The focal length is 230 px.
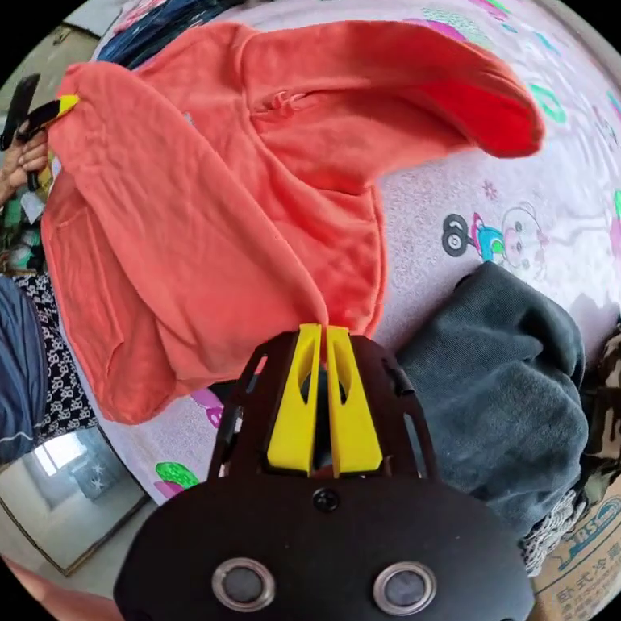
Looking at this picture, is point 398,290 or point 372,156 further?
point 398,290

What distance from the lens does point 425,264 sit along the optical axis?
0.272m

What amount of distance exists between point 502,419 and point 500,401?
3.1 centimetres

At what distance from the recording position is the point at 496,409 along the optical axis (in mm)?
232

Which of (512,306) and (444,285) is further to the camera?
(444,285)

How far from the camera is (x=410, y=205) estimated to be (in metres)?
0.263

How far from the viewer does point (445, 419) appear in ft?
0.799

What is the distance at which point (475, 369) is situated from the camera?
0.738ft

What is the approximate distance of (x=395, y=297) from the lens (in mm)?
286

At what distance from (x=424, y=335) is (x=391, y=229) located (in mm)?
140

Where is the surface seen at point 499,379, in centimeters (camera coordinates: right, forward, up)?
(25.4, 23.0, -8.9)

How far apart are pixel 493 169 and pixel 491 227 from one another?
3.68 inches

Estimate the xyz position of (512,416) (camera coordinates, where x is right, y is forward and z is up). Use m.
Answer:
(0.291, 0.222, -0.148)

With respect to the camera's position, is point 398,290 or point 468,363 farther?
point 398,290

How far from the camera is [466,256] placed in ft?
0.855

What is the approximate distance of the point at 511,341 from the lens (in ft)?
0.682

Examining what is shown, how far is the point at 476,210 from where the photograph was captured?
0.811 feet

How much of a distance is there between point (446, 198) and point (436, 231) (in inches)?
2.00

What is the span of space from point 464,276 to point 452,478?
12.00 inches

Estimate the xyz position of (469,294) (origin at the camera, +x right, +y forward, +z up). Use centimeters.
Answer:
(19.6, 23.8, 2.2)

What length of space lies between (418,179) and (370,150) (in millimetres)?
83
